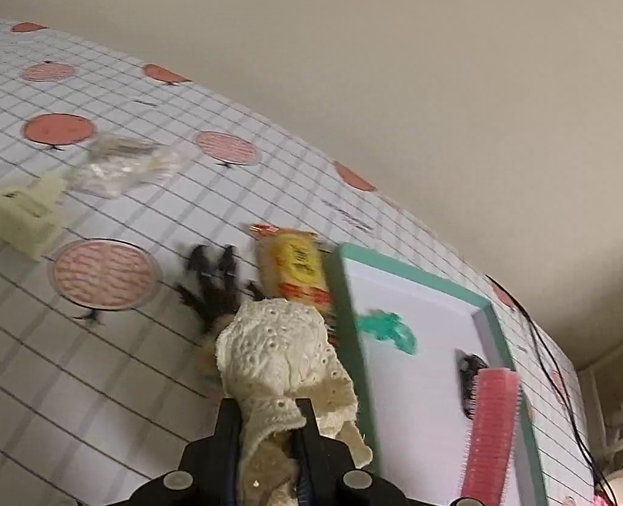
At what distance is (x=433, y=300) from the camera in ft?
1.266

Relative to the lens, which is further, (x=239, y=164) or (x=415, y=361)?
(x=239, y=164)

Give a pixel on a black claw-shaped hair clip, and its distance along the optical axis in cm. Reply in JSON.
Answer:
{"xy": [210, 277], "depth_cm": 23.2}

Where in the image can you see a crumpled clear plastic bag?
(120, 167)

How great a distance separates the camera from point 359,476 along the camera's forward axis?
0.070 meters

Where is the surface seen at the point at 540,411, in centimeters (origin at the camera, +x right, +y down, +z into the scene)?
(31.4, 19.1, 39.5)

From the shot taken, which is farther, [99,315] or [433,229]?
[433,229]

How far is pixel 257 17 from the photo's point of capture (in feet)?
1.436

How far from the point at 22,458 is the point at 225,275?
6.56 inches

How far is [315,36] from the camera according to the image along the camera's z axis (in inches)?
17.47

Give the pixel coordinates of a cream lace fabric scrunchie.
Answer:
(280, 347)

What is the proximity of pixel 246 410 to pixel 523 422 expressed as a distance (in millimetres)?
350

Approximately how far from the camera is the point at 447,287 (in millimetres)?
382

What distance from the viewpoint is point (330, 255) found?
0.314m

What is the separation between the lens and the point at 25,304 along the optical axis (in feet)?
0.553

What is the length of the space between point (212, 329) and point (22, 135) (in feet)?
0.843

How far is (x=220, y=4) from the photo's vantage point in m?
0.431

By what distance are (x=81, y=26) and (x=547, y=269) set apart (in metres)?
0.851

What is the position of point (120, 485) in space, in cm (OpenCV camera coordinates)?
(-9.1, 11.2, 13.7)

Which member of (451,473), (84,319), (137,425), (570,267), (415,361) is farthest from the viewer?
(570,267)
